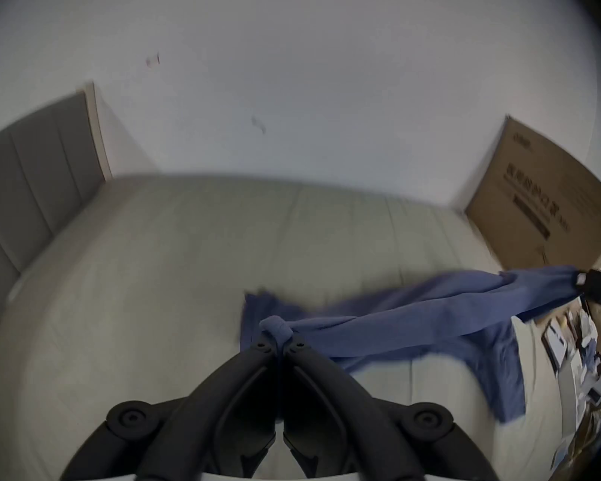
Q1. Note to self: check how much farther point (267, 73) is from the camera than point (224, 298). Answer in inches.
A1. 5.5

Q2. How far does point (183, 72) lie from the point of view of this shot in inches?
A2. 16.2

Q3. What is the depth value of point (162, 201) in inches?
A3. 18.7

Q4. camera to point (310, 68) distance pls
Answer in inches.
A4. 17.7

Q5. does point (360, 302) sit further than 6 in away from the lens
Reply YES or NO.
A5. YES.

